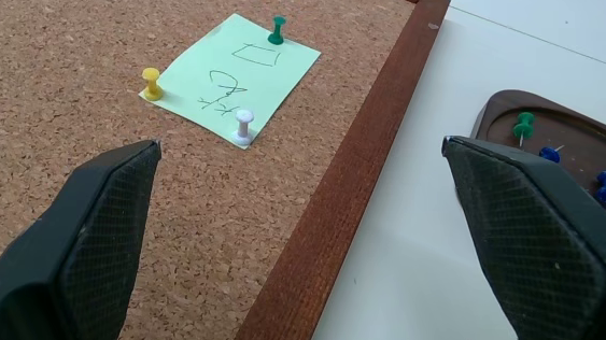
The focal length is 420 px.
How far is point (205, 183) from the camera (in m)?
0.15
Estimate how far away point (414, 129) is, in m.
0.20
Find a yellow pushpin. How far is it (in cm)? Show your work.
Pixel: (152, 93)
Endpoints: (151, 68), (153, 100)
Span in pixels = sqrt((153 - 151)**2 + (100 - 68)**2) = 32 px
True span ~ 1.4 cm
Depth = focal length * true span / span in pixels = 420 * 1.4 / 32 = 18.4 cm
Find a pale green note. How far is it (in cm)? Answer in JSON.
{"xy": [230, 71], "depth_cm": 19.1}
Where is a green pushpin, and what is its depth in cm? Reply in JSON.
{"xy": [522, 130], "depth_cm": 18.8}
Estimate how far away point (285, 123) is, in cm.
17.4
